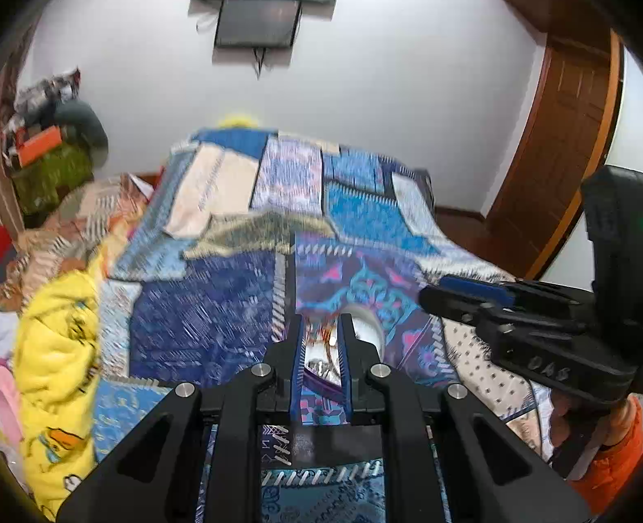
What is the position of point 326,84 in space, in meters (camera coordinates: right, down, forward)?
(0.025, -0.967, 1.131)

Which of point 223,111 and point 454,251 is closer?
point 454,251

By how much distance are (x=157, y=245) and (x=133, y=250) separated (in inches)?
1.70

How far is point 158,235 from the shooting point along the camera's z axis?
37.8 centimetres

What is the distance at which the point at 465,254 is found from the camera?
0.529m

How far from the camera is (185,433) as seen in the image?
48 mm

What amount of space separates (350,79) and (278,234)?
4.087 ft

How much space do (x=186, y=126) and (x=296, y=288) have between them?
1350 millimetres

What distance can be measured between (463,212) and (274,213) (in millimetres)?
2058

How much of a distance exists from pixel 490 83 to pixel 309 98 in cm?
134.1

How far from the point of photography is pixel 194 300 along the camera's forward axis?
259 mm

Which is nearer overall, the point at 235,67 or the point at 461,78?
the point at 235,67

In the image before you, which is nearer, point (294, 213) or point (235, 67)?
point (294, 213)

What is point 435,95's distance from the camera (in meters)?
1.229

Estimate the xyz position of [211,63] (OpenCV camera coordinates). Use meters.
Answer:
(-0.577, -1.023, 0.908)

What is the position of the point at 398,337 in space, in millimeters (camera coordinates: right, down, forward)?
(90, 90, 278)

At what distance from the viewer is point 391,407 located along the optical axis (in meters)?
0.062

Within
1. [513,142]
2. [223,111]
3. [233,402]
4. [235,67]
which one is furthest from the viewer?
[513,142]

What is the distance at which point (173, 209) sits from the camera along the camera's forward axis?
428mm

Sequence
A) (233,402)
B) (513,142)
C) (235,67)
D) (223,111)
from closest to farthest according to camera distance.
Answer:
(233,402), (235,67), (223,111), (513,142)

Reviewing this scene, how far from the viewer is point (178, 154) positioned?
1.688 feet

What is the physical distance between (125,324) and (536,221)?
227.3 centimetres

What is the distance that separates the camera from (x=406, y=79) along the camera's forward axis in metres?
1.144
